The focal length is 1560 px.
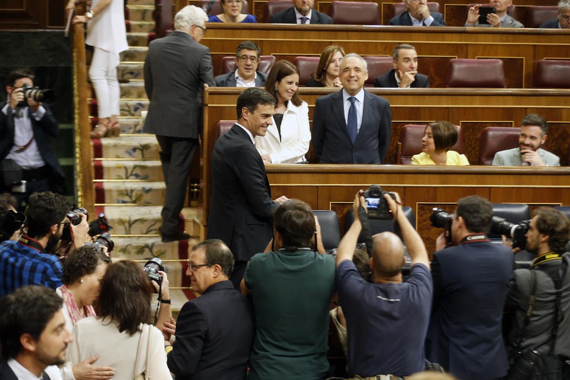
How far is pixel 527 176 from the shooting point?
22.2ft

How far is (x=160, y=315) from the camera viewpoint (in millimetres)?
4895

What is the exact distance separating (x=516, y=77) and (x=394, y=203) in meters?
5.93

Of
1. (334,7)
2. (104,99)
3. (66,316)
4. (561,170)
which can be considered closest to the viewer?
(66,316)

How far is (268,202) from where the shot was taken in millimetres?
5852

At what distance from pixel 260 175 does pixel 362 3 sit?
620 centimetres

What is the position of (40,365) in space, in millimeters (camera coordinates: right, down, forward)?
(-531, 381, 3391)

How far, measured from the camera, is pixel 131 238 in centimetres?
853

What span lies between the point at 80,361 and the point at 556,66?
21.7ft

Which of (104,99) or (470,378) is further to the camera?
(104,99)

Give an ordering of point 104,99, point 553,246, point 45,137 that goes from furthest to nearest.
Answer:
point 104,99
point 45,137
point 553,246

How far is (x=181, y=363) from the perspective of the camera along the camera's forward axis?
448 centimetres

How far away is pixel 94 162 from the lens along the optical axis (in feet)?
30.9

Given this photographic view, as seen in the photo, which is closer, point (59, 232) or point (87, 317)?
point (87, 317)

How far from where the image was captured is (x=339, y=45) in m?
10.4

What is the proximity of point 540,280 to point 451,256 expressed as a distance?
1.21 ft

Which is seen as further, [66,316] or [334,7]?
[334,7]

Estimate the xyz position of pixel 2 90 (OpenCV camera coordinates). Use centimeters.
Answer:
(-187, -66, 1033)

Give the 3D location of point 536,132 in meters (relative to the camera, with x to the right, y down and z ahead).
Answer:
(1.24, -0.28, 7.67)

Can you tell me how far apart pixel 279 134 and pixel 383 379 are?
118 inches

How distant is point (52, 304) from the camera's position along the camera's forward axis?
11.2ft

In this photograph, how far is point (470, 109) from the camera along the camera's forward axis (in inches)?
345

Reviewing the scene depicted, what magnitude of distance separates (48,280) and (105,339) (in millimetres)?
785
